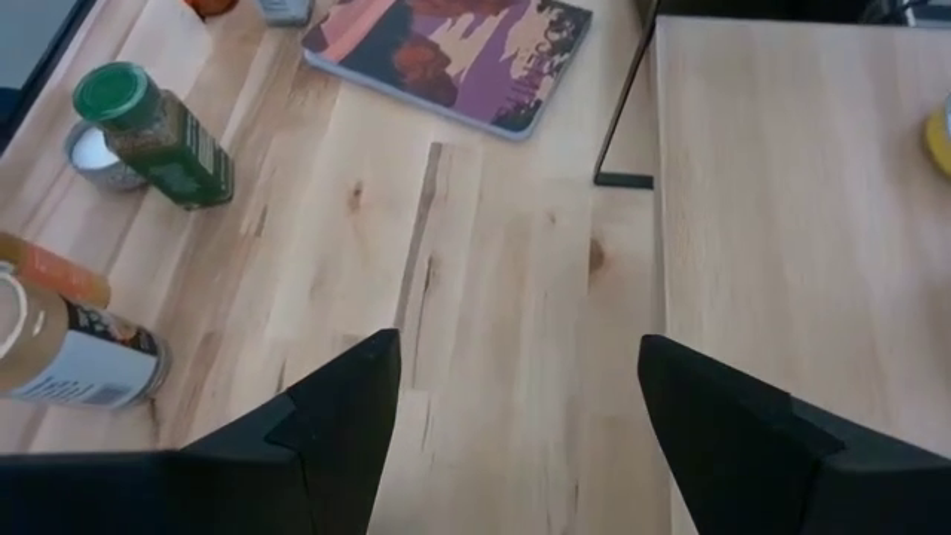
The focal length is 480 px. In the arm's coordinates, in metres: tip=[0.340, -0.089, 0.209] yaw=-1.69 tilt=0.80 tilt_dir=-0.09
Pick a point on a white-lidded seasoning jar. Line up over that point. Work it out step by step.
White-lidded seasoning jar: at (83, 358)
Going straight down, the gripper lands at: (504, 445)
Gap right in the picture ≈ -0.230 m
Gap up in the picture ≈ 0.038 m
Picture right, in the arm's axes = (cos(yaw), sin(yaw)) = (cos(-1.69), sin(-1.69)) = (-0.119, -0.993)
Picture up, in the arm's axes = (-sin(yaw), cos(yaw)) = (0.993, -0.119)
Move = gap right · picture right + gap up · picture up = -0.230 · (-0.119, -0.993) + 0.038 · (0.993, -0.119) = (0.065, 0.224) m
Goal = tip + move = (0.340, -0.089) + (0.065, 0.224) = (0.405, 0.135) m
Length of the move = √(0.065² + 0.224²) = 0.233 m
Already lined up (within 0.02 m)? 0.233 ≥ 0.02, so no
